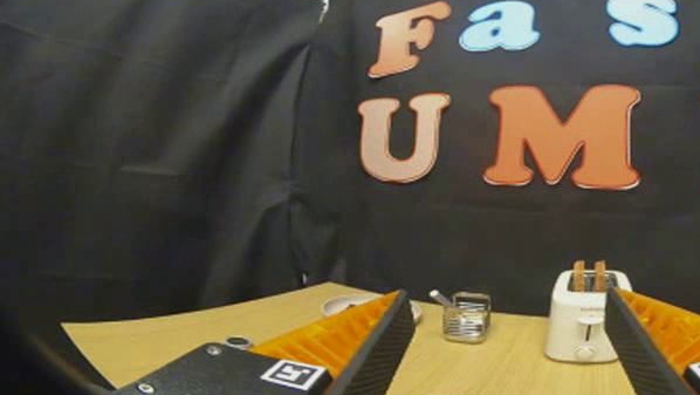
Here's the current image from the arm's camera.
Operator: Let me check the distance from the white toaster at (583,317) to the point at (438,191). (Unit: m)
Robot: Approximately 0.612 m.
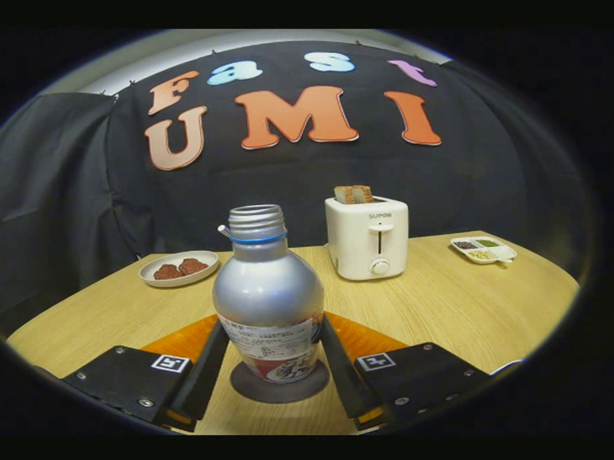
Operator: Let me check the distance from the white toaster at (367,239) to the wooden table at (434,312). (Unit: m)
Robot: Approximately 0.171 m.
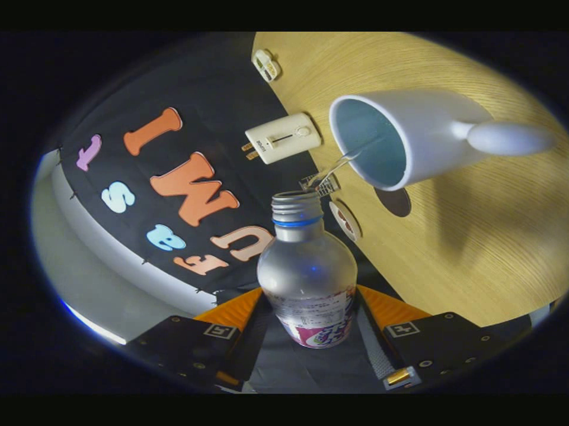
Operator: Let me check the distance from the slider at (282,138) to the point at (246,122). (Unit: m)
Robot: Approximately 0.339 m.
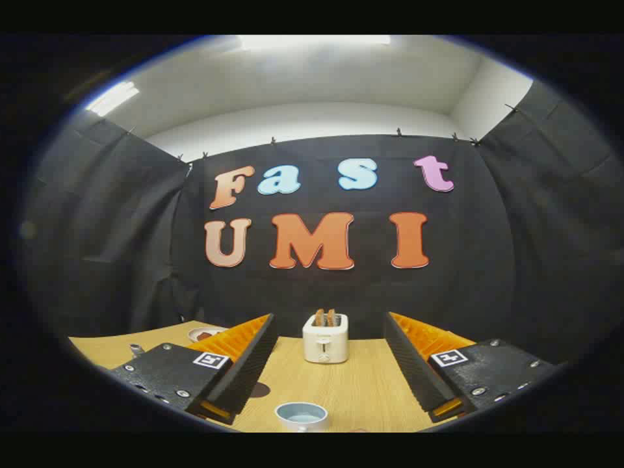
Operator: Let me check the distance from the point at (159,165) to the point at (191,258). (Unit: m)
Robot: Approximately 0.760 m.
